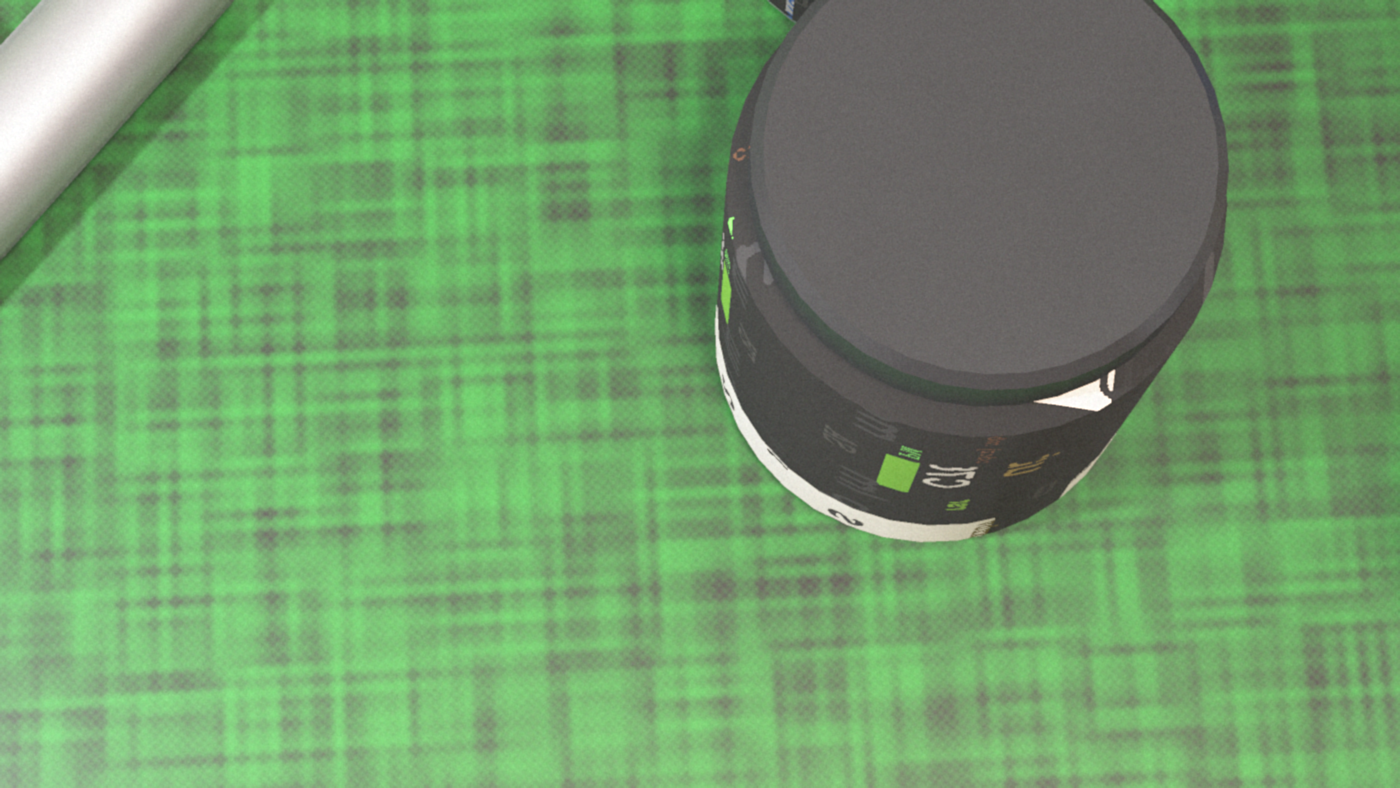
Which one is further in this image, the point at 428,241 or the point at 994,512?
the point at 428,241

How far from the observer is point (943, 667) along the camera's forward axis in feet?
1.768

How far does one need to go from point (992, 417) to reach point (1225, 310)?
0.401 feet

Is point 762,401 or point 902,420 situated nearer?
point 902,420

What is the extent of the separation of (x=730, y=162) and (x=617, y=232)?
0.326ft

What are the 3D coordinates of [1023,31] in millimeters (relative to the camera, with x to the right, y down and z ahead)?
(51, -57, 446)

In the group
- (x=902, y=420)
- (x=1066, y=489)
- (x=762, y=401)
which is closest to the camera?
(x=902, y=420)

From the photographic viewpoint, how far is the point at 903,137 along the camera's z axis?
442 mm

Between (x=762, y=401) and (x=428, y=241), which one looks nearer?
(x=762, y=401)

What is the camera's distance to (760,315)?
0.458 metres

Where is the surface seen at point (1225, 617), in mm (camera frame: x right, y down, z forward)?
(100, 42, 542)

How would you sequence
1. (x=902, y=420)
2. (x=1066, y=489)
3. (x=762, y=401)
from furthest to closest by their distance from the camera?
1. (x=1066, y=489)
2. (x=762, y=401)
3. (x=902, y=420)

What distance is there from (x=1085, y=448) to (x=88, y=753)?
0.637 feet

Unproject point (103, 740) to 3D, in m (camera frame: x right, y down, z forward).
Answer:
(-0.112, 0.065, 0.533)

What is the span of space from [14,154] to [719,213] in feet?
0.443

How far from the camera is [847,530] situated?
1.787ft

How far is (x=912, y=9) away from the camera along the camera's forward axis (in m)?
0.447

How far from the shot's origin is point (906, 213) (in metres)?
0.439

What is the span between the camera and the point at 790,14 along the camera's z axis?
562 mm

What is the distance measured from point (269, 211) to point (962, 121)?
17.0 cm

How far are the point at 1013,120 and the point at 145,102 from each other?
19.9 centimetres

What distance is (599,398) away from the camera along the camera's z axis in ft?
1.805

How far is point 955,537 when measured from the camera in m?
0.535
